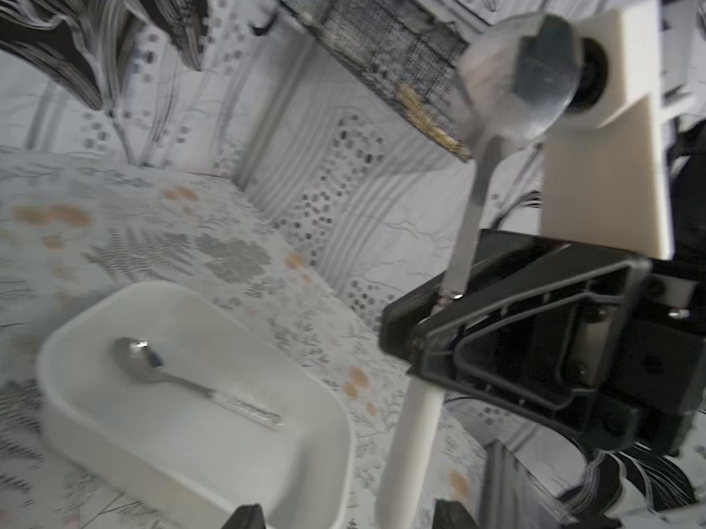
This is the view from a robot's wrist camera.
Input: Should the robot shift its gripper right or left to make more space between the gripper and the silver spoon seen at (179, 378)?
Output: Right
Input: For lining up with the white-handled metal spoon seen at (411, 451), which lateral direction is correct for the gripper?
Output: Right
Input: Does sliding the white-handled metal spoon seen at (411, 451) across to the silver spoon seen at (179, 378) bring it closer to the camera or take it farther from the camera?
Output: Farther
